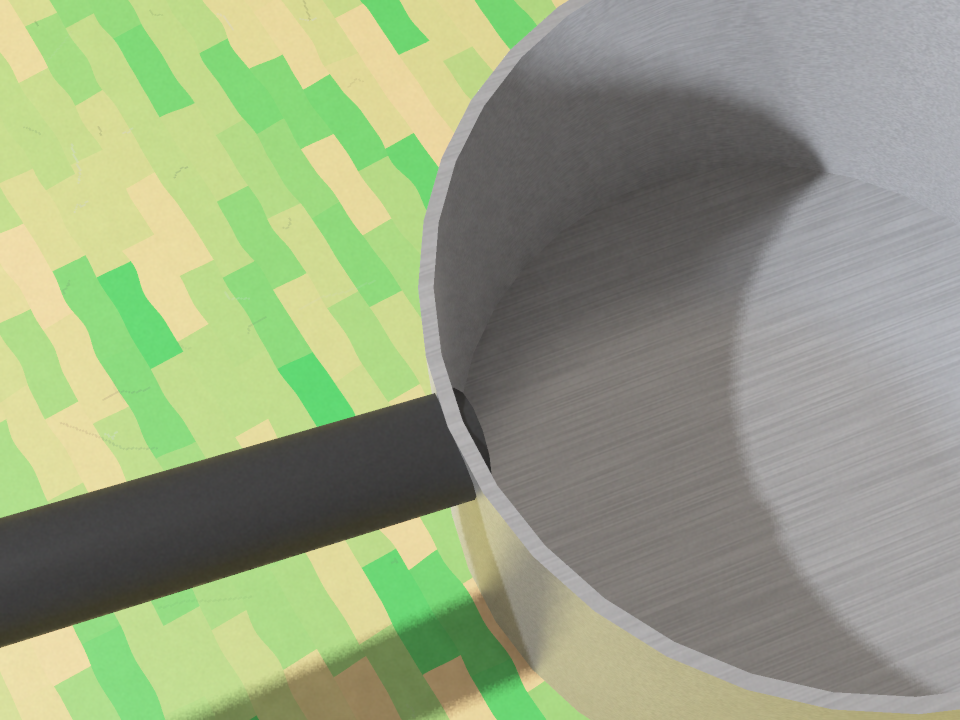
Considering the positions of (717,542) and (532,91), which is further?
(717,542)

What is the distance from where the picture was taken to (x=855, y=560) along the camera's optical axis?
38.1cm

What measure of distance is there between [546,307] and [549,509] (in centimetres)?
5.4

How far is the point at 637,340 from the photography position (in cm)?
40.5

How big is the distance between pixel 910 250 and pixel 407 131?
0.137 meters

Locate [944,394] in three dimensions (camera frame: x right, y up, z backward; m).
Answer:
(0.116, -0.009, -0.398)

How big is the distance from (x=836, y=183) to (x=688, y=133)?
0.046 m

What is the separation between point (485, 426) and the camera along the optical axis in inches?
15.57

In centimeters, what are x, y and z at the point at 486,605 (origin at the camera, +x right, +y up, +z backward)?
(0.2, -5.8, -38.1)

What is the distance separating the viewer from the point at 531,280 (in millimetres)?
412

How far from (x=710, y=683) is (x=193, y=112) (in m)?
0.232

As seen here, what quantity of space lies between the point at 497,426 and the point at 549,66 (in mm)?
95

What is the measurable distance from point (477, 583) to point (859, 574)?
0.091m

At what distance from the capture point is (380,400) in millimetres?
403

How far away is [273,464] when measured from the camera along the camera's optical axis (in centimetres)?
28.9

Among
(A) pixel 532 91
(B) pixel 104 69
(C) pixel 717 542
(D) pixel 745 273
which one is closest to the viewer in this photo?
(A) pixel 532 91

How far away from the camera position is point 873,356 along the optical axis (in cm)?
40.2

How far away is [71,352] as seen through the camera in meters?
0.409

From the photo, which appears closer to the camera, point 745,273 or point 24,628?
point 24,628

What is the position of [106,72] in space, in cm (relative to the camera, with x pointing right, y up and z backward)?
(-10.4, 8.0, -44.4)

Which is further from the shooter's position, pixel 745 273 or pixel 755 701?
pixel 745 273

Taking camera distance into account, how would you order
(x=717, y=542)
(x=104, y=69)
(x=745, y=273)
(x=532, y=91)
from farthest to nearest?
(x=104, y=69) > (x=745, y=273) > (x=717, y=542) > (x=532, y=91)

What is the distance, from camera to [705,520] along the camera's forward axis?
385mm
